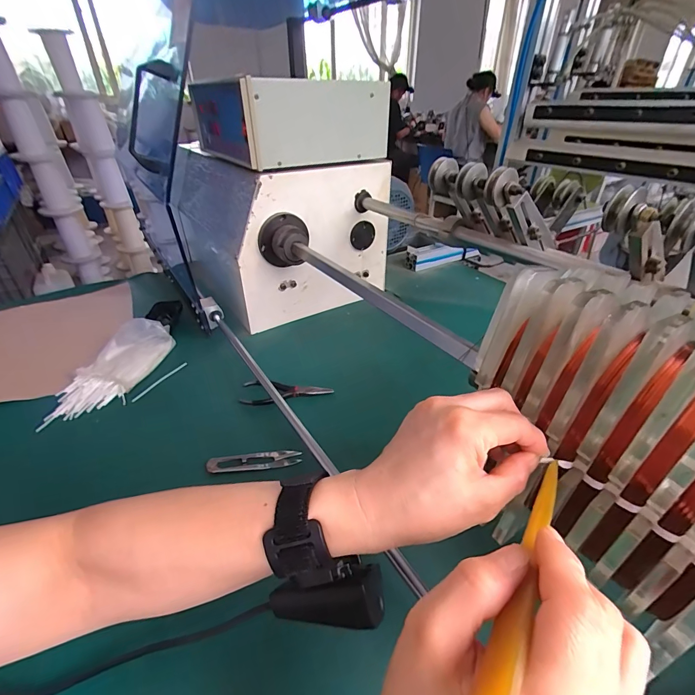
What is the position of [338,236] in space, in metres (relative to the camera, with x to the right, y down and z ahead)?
(-0.017, -0.204, 0.673)

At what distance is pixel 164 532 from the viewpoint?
221 mm

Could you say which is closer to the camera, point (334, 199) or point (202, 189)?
point (334, 199)

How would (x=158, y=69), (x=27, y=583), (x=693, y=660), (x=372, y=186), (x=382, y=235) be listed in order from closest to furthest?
1. (x=27, y=583)
2. (x=693, y=660)
3. (x=158, y=69)
4. (x=372, y=186)
5. (x=382, y=235)

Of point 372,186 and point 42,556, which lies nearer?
point 42,556

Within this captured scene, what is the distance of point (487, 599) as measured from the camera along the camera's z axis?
14.0cm

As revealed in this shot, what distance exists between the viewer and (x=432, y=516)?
0.197m

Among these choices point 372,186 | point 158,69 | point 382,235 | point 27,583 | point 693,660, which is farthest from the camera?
point 382,235

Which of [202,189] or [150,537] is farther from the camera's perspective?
[202,189]

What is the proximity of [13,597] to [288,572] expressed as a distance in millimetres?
144

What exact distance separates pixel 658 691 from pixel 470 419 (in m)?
0.264

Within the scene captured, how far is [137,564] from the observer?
219 mm

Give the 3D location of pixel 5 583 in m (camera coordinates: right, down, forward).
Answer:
(-0.182, 0.125, 0.194)

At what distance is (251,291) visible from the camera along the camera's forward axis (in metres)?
0.619

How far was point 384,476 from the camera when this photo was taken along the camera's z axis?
0.212m

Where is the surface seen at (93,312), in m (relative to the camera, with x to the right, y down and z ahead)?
(-0.474, -0.065, 0.683)

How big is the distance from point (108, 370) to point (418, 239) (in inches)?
31.09

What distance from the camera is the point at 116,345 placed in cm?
58.2

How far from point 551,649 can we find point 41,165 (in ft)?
8.794

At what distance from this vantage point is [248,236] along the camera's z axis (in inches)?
22.44

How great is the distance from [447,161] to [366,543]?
1.343ft

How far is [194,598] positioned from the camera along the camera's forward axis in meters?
0.235

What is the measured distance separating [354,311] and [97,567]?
584mm
